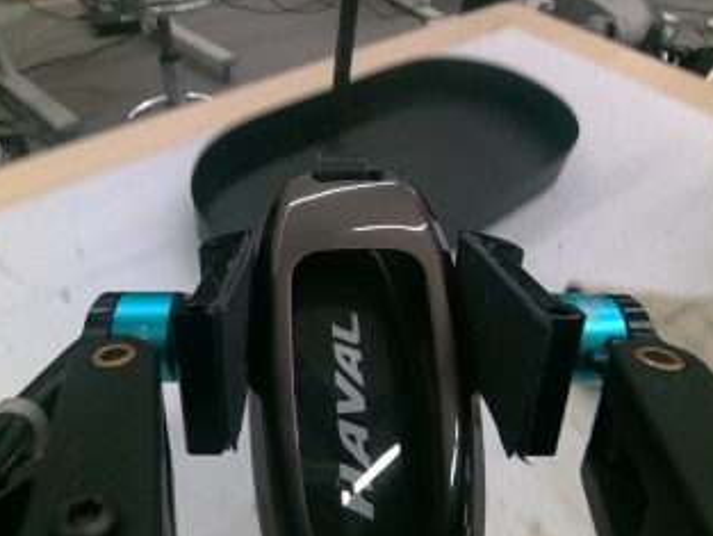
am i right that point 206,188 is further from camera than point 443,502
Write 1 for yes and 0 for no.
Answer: 1
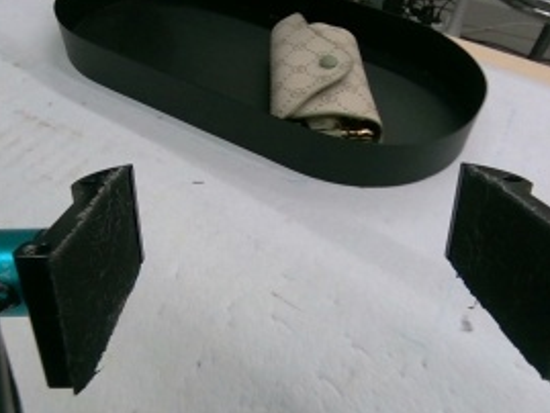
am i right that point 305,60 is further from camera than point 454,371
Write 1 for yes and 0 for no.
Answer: 1
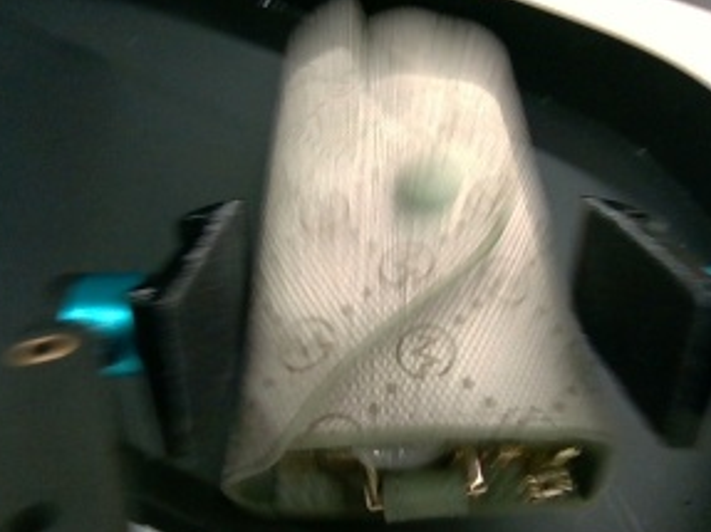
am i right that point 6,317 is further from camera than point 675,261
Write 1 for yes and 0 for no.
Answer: 1
